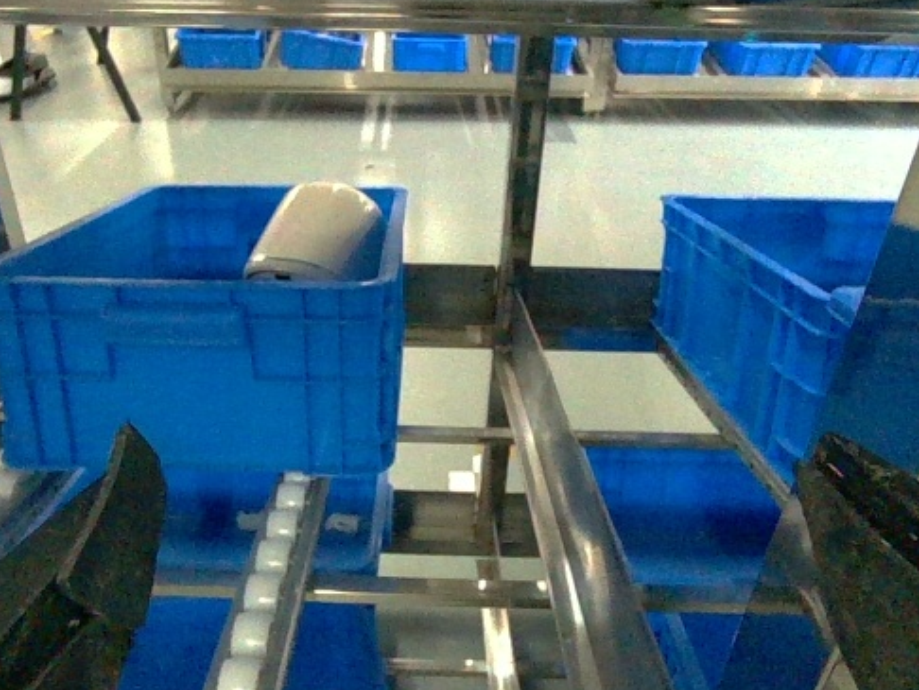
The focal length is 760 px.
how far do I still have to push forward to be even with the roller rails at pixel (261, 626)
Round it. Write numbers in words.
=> Twenty-two centimetres.
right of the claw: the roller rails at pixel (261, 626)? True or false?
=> False.
